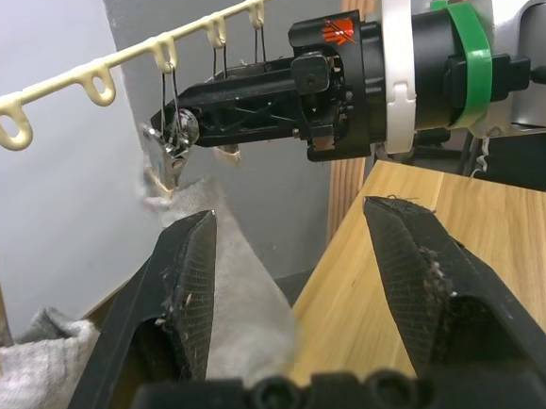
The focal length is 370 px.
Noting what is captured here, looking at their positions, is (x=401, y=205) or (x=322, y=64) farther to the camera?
(x=322, y=64)

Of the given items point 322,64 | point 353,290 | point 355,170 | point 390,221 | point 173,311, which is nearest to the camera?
point 173,311

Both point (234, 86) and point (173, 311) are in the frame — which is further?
point (234, 86)

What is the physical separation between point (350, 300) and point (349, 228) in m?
0.115

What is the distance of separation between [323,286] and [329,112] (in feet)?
0.912

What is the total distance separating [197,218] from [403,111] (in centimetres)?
8.7

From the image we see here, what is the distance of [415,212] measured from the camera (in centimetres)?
8.4

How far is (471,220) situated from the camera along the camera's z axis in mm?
480

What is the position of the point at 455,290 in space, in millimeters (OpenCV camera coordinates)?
(31, 15, 63)

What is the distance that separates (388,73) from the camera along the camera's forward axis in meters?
0.132

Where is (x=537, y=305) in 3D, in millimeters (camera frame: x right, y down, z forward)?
(262, 100, 368)

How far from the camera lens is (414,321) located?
7.5cm

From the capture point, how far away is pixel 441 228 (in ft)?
0.254

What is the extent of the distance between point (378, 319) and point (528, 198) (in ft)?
1.085

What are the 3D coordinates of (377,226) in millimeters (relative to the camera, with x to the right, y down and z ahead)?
(28, 6, 101)

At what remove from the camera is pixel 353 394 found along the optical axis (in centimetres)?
5.3

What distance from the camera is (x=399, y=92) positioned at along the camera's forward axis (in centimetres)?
13.4

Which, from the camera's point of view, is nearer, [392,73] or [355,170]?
[392,73]

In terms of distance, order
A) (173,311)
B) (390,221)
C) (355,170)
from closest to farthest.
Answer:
(173,311), (390,221), (355,170)

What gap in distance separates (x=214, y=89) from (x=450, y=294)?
11.6 cm

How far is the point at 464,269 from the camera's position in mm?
67

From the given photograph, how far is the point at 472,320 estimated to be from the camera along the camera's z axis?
0.209 feet

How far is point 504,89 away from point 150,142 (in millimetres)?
138
